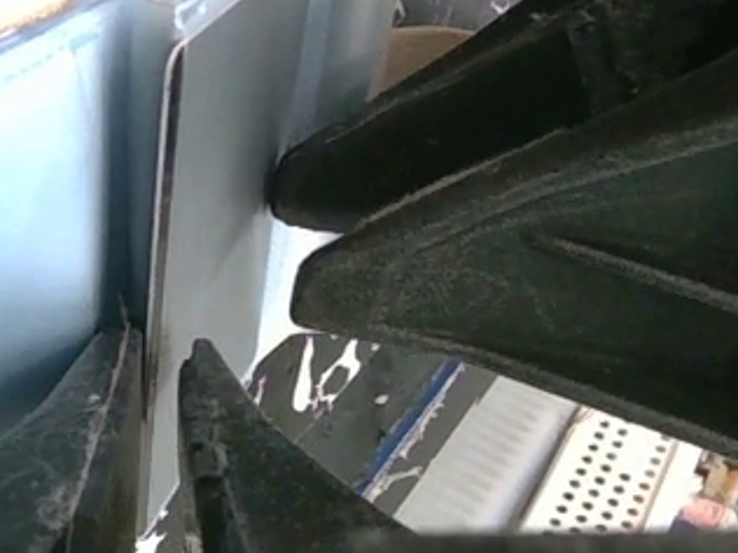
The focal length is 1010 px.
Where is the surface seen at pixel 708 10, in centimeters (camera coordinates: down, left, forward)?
(-4.3, -5.3, 17.3)

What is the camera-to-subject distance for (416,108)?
0.564ft

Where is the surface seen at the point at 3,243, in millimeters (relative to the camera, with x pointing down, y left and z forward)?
(-4, 43, 114)

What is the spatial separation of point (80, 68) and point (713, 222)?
0.089 meters

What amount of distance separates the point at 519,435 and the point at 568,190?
21.91 inches

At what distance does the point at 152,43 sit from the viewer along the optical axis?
12.5 cm

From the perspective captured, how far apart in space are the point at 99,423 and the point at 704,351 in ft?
0.324

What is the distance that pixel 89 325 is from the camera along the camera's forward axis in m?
0.136

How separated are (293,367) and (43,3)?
145 millimetres

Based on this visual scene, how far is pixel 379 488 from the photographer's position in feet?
1.210

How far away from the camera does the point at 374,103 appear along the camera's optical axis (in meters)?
0.174

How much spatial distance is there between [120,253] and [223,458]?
0.169ft

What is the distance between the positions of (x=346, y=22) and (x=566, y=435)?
799 millimetres

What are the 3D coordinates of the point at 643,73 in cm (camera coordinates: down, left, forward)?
(-3.4, -4.4, 17.7)

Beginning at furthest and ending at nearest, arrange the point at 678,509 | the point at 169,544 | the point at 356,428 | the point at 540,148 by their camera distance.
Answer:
1. the point at 678,509
2. the point at 356,428
3. the point at 169,544
4. the point at 540,148

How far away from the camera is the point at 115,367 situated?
4.84 inches

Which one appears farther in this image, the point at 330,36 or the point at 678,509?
the point at 678,509

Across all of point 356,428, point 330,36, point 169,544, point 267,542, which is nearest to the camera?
point 267,542

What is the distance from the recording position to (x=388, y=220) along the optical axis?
5.79 inches

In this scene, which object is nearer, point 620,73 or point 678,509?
point 620,73

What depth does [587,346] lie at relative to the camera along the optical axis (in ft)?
0.532

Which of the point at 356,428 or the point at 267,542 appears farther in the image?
the point at 356,428

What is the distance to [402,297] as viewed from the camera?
15.2 cm
